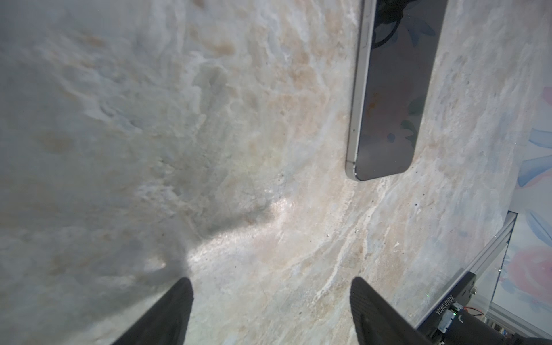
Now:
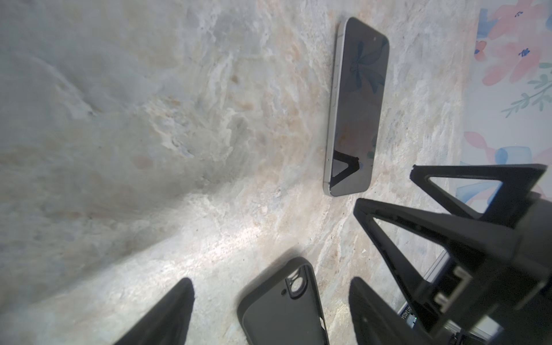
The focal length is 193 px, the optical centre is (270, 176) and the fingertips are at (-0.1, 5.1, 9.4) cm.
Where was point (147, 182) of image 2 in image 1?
[69, 173]
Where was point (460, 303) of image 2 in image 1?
out of view
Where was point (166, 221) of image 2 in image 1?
[112, 226]
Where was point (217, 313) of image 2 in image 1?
[204, 330]
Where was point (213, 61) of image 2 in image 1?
out of view
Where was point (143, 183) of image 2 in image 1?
[63, 175]
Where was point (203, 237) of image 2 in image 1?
[174, 244]
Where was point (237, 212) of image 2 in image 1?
[221, 208]
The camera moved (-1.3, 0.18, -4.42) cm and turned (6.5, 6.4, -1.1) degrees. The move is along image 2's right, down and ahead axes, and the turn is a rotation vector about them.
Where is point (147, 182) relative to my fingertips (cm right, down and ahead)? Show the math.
Match in image 1: (69, 173)
Lens distortion: small
With the camera's turn undone = (69, 173) rotated by (-6.5, -6.4, 1.1) degrees = (17, 191)
Disparity in x = 17 - 147 = -130 px
Pixels from centre = 17 - 270 = -253 px
Depth = (focal length · move right - pixels from centre · move ahead) / disparity = (193 · (-1.3) - (-253) · (-4.42)) / (-130) = (-250.9 - 1118.26) / (-130) = -1369.16 / (-130) = 10.5 cm
Right of the camera = (x - centre x) · depth / focal length = (147 - 270) · 10.5 / 193 = -6.7 cm
Down from the camera = (y - centre y) · depth / focal length = (182 - 176) · 10.5 / 193 = 0.3 cm
Offset = (right, down, depth) - fingertips = (-6.7, 0.3, 10.5) - (-0.1, 5.1, 9.4) = (-6.6, -4.8, 1.1) cm
Between the fingers? no
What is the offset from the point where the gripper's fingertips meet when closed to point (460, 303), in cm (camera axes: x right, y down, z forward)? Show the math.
Match in image 1: out of view, so can't triangulate
Depth by eye ≈ 9.3 cm
Right of the camera ≈ 9.2 cm
Down from the camera ≈ 5.7 cm
Offset = (right, down, depth) - fingertips = (9.2, 5.7, 9.3) - (-0.1, 5.1, 9.4) = (9.3, 0.6, -0.1) cm
Between the fingers? no
